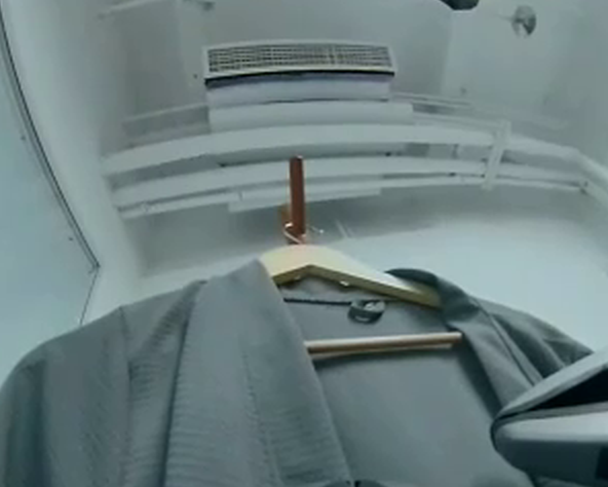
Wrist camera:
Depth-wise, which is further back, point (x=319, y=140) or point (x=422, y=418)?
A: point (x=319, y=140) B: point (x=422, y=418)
A

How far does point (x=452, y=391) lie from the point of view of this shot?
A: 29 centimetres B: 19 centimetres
B

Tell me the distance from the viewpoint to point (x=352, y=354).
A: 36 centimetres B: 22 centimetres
B

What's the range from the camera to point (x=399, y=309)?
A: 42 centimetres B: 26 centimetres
B

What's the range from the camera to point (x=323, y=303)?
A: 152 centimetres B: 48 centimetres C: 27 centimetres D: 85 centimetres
C

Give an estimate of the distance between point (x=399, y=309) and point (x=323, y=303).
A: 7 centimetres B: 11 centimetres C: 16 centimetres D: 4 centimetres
A

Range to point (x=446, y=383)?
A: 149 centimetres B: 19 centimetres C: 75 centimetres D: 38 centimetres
B

